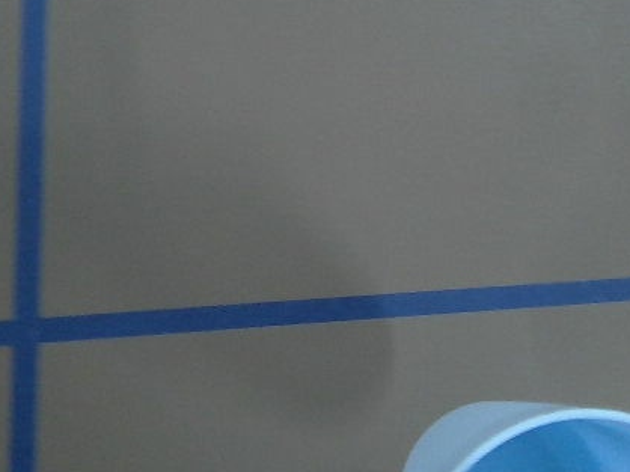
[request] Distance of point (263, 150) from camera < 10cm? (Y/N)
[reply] N
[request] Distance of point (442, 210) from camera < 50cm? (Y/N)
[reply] Y
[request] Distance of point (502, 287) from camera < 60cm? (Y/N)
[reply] Y
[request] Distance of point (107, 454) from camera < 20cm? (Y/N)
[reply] N
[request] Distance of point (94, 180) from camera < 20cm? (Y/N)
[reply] N
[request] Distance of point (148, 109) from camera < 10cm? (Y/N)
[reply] N
